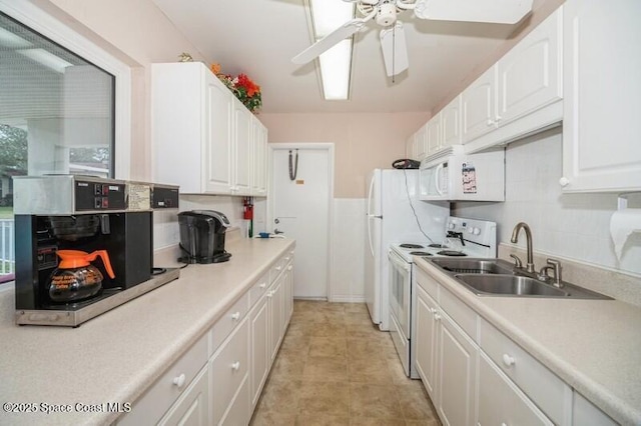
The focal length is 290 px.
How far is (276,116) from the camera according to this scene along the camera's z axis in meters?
3.69

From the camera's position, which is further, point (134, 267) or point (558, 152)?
point (558, 152)

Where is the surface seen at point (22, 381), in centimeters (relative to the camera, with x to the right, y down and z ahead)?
(-67, 38, 64)

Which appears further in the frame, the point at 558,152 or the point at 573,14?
the point at 558,152

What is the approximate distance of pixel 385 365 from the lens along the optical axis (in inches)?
90.3

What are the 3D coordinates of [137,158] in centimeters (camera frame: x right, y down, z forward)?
(-105, -31, 165)

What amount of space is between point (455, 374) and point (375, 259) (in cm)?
156

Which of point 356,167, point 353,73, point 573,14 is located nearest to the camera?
point 573,14

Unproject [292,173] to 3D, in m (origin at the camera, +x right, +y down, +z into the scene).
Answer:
(-0.37, -0.53, 3.79)

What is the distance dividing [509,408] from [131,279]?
58.7 inches

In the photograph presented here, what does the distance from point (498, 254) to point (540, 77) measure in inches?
50.0

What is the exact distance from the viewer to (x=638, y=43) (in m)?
0.83

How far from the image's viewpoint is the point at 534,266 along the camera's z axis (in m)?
1.67

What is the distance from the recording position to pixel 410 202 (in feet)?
9.35

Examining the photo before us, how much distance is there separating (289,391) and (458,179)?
1921 millimetres

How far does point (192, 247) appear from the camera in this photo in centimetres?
185

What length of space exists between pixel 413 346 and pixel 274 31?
97.4 inches

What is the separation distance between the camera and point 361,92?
2.98m

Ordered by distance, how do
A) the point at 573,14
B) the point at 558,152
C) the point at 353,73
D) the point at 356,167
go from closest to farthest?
the point at 573,14, the point at 558,152, the point at 353,73, the point at 356,167

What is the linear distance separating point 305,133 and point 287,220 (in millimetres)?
1165

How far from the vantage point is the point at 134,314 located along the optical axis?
3.32ft

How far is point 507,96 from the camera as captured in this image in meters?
1.49

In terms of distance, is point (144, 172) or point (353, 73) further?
point (353, 73)
